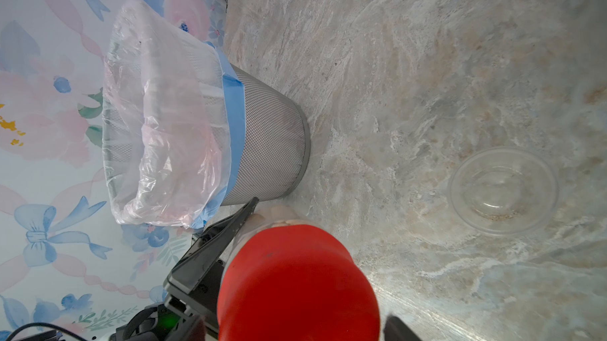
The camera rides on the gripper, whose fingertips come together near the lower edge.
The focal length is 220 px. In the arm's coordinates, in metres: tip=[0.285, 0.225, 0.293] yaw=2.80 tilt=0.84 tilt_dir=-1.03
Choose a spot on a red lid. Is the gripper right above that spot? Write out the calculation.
Red lid: pixel (299, 318)
Where the gripper would land: (298, 327)
Offset right in the image ≈ 0.009 m
Offset up in the image ≈ 0.011 m
Image right, in the arm's axes = (cos(yaw), sin(yaw)) = (cos(2.80), sin(2.80)) = (-0.942, 0.335)
Image up, in the arm's axes = (-sin(yaw), cos(yaw)) = (-0.335, -0.942)
Move = offset right × image right + offset up × image up = 0.009 × (-0.942, 0.335) + 0.011 × (-0.335, -0.942) = (-0.012, -0.007) m
Target = tip + move = (0.285, 0.225) + (-0.012, -0.007) = (0.273, 0.218) m
Length of the move = √((-0.012)² + (-0.007)²) = 0.014 m
Lined up (within 0.02 m)? 0.014 < 0.02, so yes
